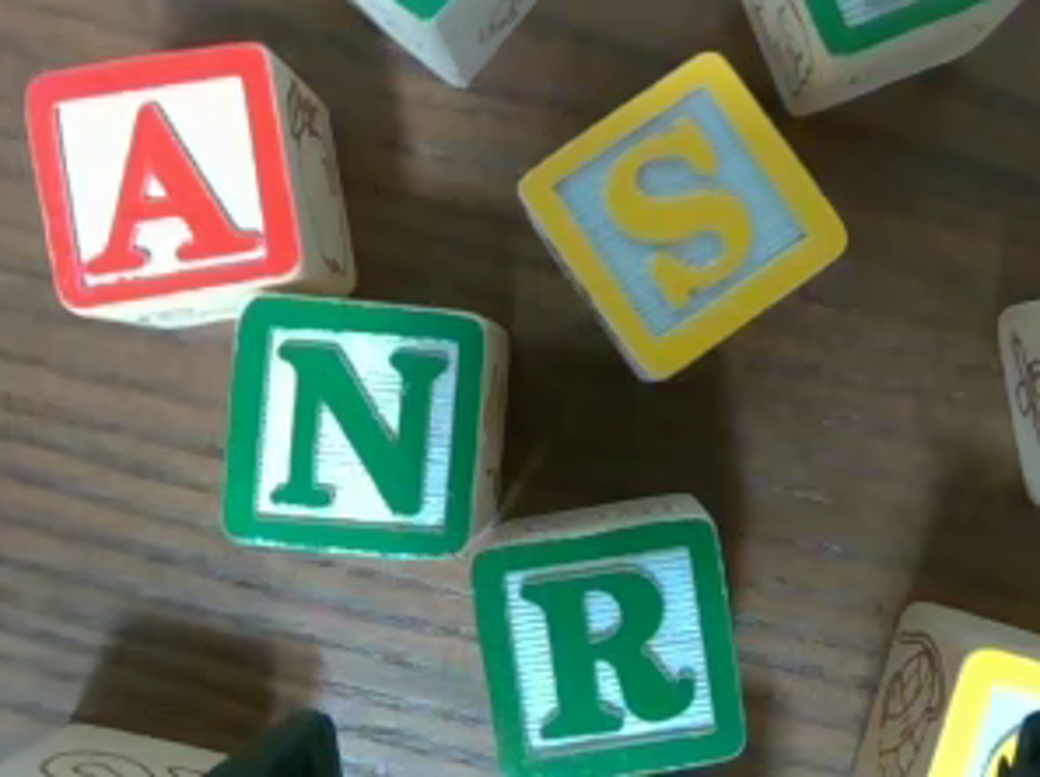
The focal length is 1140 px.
If a scanner swept across the photo starting from its right edge, which would it reach first, the yellow cube located at (978, 673) or the red-lettered cube located at (183, 138)?
Answer: The yellow cube
To tow the yellow cube located at (978, 673) further from the centre of the photo, which side of it should the rope be tied to, left or right?
Answer: Right
Listing the red-lettered cube located at (183, 138) and the green cube located at (604, 603) by position from left to right, someone accidentally reversed the order. Which ended up first, the green cube located at (604, 603) or the red-lettered cube located at (183, 138)?
Answer: The green cube
